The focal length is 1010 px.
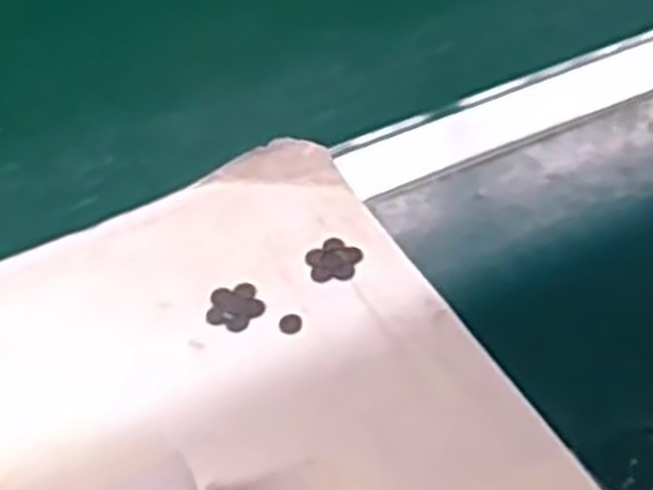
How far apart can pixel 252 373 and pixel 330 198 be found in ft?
0.355

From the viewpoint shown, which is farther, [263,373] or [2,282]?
[2,282]

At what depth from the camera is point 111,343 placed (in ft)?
1.526

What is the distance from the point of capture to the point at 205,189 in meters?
0.531

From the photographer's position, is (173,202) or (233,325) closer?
(233,325)

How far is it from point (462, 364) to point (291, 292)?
0.092 meters

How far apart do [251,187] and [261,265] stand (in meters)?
0.054

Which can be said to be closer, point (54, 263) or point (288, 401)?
point (288, 401)

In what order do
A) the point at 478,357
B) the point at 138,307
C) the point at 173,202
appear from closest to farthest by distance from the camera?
the point at 478,357 → the point at 138,307 → the point at 173,202

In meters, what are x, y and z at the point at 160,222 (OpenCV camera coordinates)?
(-0.083, -0.011, 0.520)

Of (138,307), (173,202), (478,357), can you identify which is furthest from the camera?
(173,202)

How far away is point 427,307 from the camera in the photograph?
0.463m

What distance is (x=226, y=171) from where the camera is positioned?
535mm

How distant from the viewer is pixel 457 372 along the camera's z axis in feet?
1.411

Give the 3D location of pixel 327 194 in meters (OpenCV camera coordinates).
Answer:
(0.001, -0.026, 0.517)

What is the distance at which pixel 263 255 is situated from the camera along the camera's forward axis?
49.6 cm

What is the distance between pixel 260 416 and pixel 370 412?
0.047 metres

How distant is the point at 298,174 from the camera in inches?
20.72

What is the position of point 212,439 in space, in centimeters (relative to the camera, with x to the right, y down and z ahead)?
(-4.7, 8.0, 42.5)

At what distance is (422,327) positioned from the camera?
45.4 centimetres

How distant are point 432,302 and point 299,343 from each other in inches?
2.51

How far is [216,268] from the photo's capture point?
1.616 ft

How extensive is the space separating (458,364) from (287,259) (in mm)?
105
